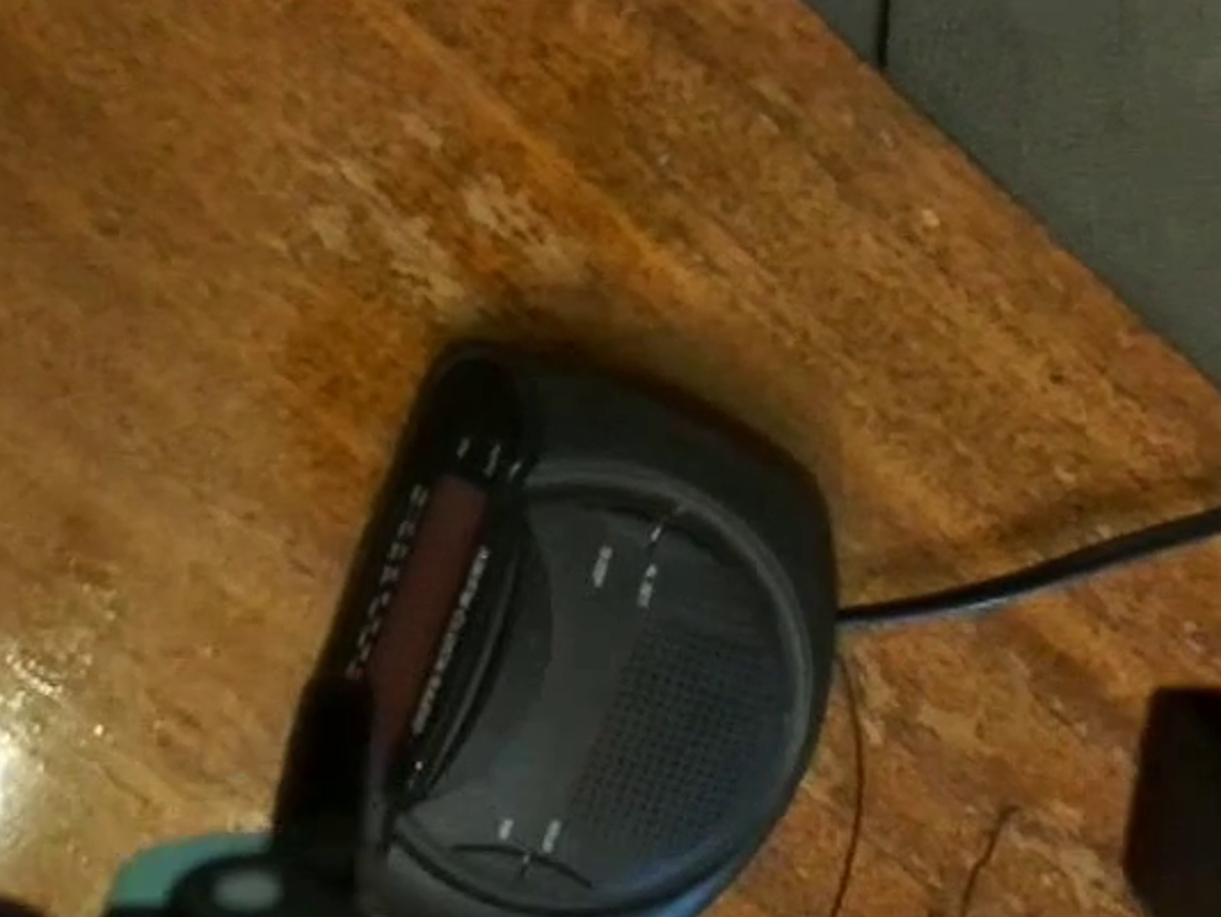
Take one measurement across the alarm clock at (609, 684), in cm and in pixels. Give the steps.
True size ≈ 11.1 cm
Edge pixels: (344, 596), (810, 751)
Size in pixels = √((810 − 344)² + (751 − 596)²) = 491 px
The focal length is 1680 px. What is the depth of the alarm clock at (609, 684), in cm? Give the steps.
Distance from the camera = focal length × true size / size in pixels = 1680 × 11.1 / 491 = 38.0 cm
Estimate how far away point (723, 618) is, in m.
0.36
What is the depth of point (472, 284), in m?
0.39
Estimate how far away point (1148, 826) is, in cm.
16.2
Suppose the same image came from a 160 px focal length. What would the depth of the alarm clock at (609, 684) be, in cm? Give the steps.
Distance from the camera = focal length × true size / size in pixels = 160 × 11.1 / 491 = 3.6 cm
